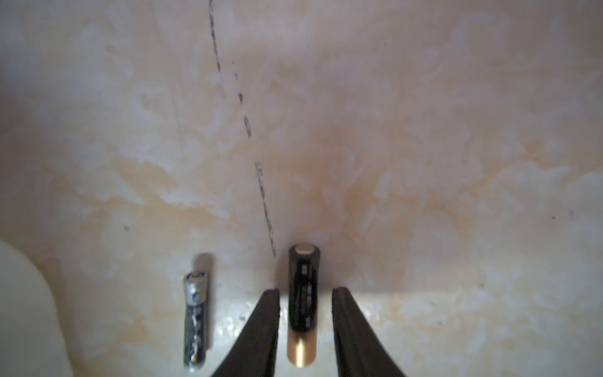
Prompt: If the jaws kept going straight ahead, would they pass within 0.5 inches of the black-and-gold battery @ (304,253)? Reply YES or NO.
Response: NO

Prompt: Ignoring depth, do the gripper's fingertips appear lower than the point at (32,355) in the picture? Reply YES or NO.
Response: NO

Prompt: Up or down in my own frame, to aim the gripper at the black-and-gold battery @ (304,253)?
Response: up

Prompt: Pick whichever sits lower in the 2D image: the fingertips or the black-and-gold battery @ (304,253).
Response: the fingertips

